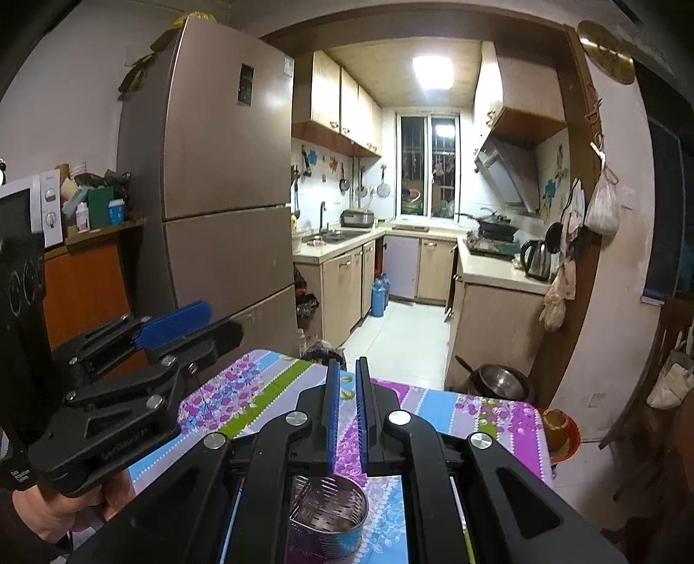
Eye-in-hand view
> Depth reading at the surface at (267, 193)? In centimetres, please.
90 centimeters.
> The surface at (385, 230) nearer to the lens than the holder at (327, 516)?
No
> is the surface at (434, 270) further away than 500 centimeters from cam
No
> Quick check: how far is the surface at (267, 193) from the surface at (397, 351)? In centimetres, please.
They're about 155 centimeters apart.
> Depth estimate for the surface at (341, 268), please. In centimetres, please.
Around 181 centimeters.
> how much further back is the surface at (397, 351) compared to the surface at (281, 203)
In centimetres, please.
105 centimeters.
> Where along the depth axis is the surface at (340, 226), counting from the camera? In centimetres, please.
Around 291 centimeters.
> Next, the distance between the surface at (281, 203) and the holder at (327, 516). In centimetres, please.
The distance is about 100 centimeters.
